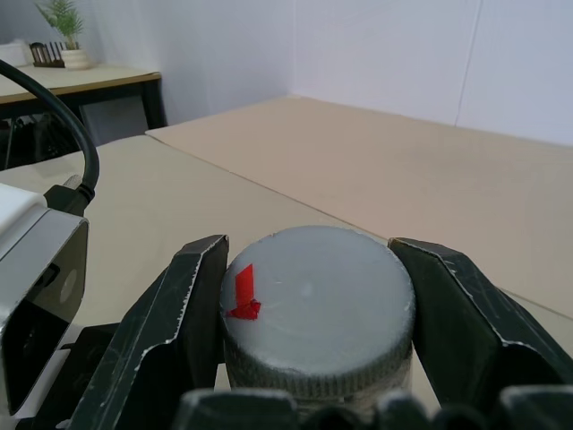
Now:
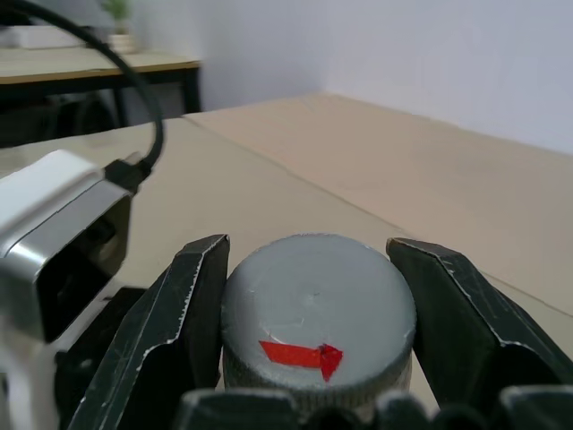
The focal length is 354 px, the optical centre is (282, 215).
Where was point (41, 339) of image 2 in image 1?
on the gripper
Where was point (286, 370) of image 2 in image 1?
moved
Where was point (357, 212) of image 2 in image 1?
[335, 222]
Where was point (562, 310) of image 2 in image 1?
[555, 309]
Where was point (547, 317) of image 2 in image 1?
[542, 319]
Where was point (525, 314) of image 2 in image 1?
on the gripper
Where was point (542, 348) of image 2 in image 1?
on the gripper
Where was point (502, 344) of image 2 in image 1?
on the gripper
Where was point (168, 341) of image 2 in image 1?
on the gripper
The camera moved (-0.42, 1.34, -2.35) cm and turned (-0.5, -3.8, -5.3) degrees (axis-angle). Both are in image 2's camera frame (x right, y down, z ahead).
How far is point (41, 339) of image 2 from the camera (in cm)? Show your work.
In image 1: it moves with the camera, so can't triangulate
Estimated depth: about 10.4 cm
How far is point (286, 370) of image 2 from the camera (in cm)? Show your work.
In image 1: it moved, so can't triangulate
Estimated depth: about 7.0 cm
